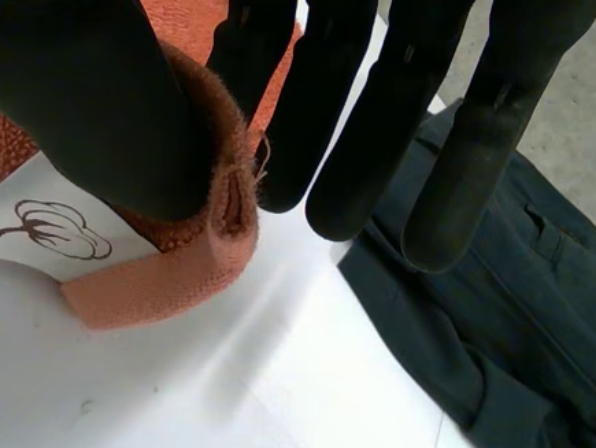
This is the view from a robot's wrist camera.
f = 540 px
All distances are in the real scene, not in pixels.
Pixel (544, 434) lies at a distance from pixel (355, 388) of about 11.4 cm.
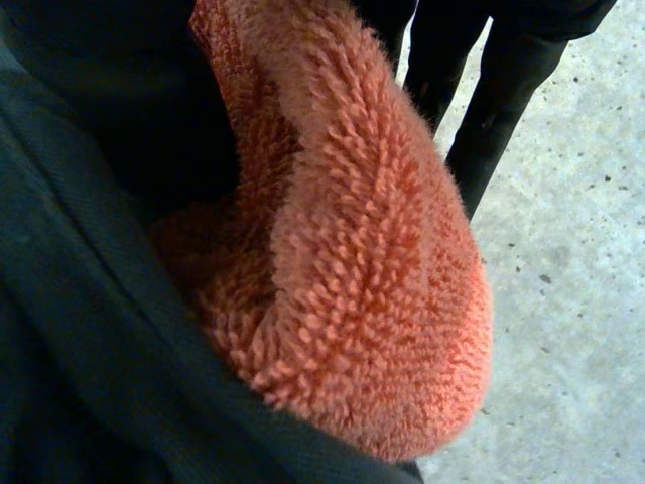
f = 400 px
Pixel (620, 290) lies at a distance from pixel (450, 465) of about 27.5 cm.
